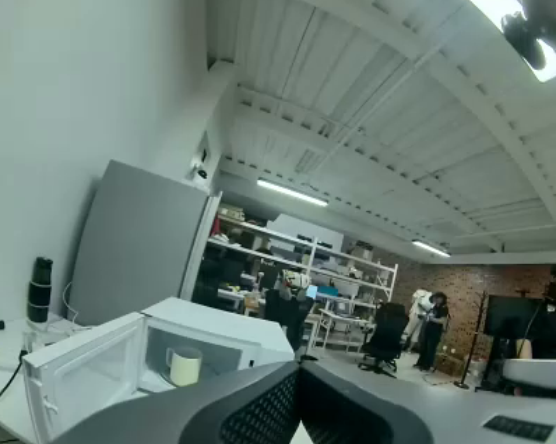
Locate the open microwave and estimate the distance from the camera (meters). -> column 208, row 335, 0.52 metres
Find a cream cup. Give the pixel, then the depth in meters. -> column 186, row 369, 0.53 metres
